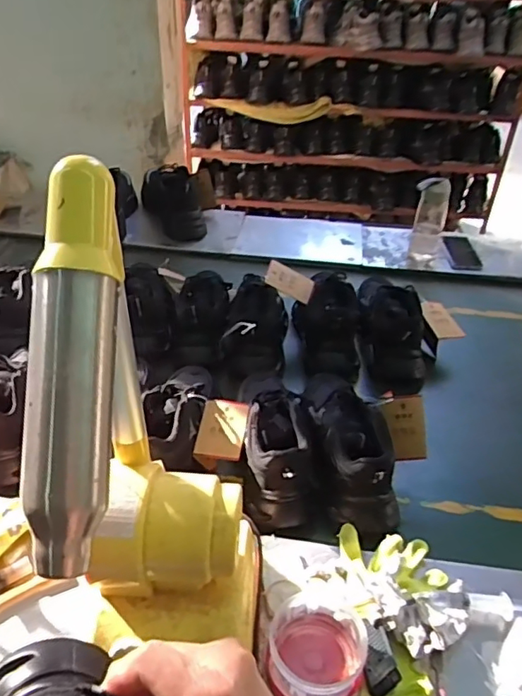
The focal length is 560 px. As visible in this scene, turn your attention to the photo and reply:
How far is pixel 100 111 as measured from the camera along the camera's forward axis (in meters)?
1.717

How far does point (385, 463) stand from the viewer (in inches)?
28.19

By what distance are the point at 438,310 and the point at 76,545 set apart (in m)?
0.906

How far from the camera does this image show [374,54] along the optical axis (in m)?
2.627

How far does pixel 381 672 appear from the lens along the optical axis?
1.884 ft

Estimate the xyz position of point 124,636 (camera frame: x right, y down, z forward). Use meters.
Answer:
(-0.138, 0.292, 0.554)

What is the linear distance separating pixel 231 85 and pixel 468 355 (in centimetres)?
212.6

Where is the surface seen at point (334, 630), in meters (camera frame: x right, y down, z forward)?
(0.083, 0.318, 0.620)

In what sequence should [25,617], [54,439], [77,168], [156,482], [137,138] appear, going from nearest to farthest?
1. [54,439]
2. [77,168]
3. [156,482]
4. [25,617]
5. [137,138]

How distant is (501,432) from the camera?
98.8 centimetres

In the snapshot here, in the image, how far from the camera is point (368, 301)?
1.173 metres

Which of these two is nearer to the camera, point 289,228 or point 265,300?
point 265,300

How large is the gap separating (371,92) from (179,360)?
2124mm

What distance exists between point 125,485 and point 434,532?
0.484 meters

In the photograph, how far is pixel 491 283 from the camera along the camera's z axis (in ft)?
4.280

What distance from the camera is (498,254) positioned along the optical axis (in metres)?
1.474

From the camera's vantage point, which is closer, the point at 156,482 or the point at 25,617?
the point at 156,482

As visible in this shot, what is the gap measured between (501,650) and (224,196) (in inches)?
100.86

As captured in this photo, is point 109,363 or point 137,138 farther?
point 137,138

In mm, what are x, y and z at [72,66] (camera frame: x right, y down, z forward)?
(-552, -819, 1692)

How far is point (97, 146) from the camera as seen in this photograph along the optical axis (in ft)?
5.747

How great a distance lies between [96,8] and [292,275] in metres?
1.071

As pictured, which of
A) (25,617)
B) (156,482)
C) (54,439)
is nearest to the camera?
(54,439)
